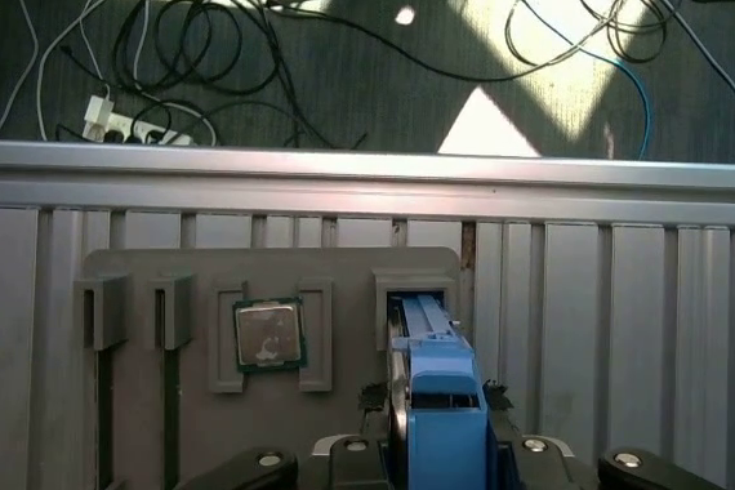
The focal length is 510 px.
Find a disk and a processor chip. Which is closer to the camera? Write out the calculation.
Disk: at (436, 390), depth ≈ 13.8 cm
Processor chip: at (270, 337), depth ≈ 26.7 cm
Compare the depths: 13.8 < 26.7
Answer: disk
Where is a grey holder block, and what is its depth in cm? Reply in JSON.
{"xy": [179, 310], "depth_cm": 26.1}
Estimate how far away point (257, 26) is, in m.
1.126
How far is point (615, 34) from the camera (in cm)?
114.2
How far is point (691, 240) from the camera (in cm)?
29.6
